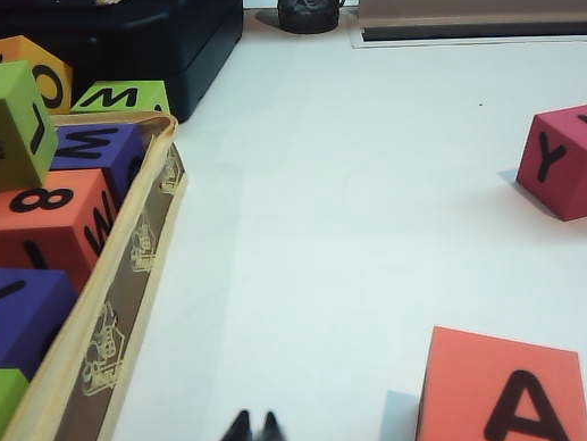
<question>What depth would a depth sensor at the camera report for the point at (152, 429)? Roughly is fine.</question>
<answer>About 22 cm.</answer>
<question>How far is the point at (91, 98) away from the point at (223, 181)? Roughly is fine.</question>
<answer>About 11 cm.</answer>
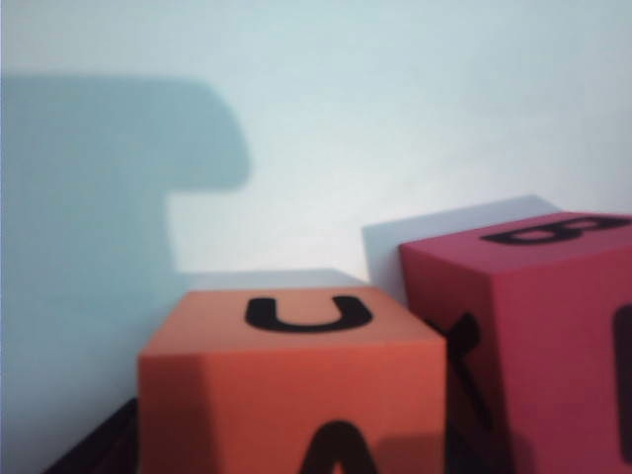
<question>What depth would a depth sensor at the camera report for the point at (77, 20)? Roughly is fine.</question>
<answer>About 11 cm.</answer>
<question>How far is the point at (77, 20) away from the point at (389, 415)? Roughly is fine.</question>
<answer>About 12 cm.</answer>
